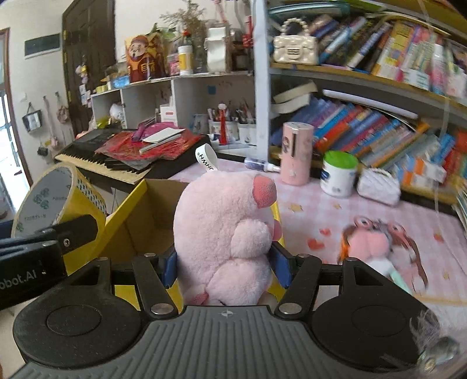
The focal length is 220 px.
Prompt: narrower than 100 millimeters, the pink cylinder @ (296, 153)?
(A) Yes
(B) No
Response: (A)

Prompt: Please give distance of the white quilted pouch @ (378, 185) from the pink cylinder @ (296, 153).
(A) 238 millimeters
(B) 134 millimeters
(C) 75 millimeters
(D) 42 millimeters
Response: (A)

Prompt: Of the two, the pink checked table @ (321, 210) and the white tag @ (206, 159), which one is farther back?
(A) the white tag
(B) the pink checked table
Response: (B)

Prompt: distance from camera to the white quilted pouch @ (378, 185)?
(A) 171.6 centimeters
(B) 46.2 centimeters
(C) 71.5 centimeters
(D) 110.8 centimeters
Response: (B)

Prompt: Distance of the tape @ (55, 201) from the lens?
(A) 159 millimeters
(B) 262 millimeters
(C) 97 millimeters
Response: (A)

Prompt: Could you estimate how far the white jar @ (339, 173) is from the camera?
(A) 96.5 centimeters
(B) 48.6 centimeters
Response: (B)

